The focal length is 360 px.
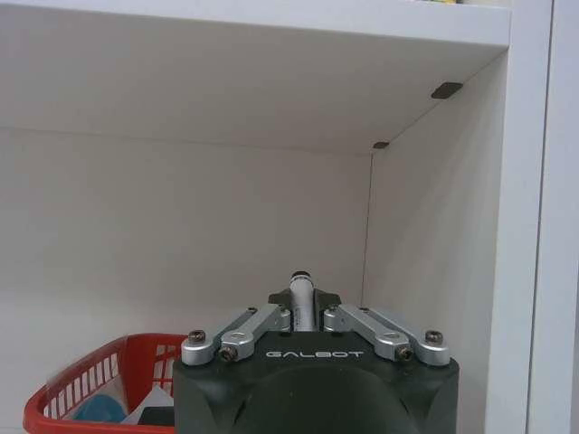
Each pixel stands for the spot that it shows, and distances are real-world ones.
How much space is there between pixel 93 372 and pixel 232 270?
0.156 meters

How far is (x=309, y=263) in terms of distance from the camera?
0.389 meters

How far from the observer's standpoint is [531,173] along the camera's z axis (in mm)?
154

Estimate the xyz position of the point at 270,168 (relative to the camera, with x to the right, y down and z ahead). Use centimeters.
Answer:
(-1.5, -5.6, 38.9)

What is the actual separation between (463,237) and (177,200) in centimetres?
29.5

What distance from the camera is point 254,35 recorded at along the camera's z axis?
0.539ft

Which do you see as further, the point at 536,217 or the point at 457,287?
the point at 457,287

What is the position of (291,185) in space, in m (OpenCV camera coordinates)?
(0.007, -0.037, 0.390)

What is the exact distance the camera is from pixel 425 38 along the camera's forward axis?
0.156m

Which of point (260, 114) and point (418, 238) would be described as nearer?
point (418, 238)

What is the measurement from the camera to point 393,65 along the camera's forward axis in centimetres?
18.2

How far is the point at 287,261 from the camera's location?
389 mm

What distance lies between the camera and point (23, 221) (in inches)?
15.11

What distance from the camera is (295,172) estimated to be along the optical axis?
1.279 ft

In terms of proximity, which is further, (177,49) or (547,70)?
(177,49)

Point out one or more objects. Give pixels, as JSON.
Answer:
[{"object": "slim pen", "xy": [301, 294]}]

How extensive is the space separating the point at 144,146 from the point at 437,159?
11.91 inches

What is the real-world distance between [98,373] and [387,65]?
32.8 centimetres
